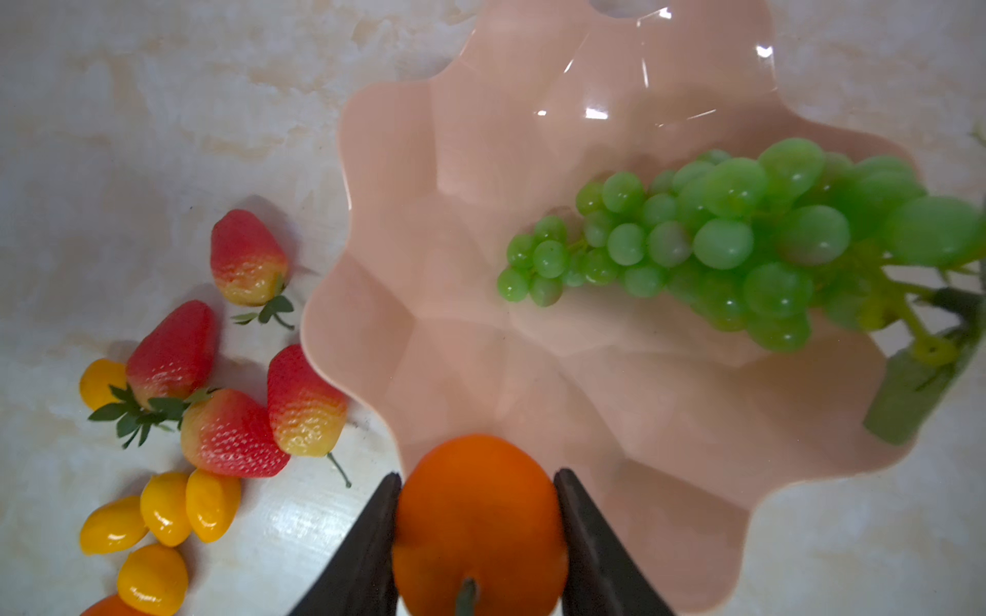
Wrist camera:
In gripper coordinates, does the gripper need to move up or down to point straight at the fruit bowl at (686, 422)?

Down

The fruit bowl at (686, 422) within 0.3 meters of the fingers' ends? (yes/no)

Yes

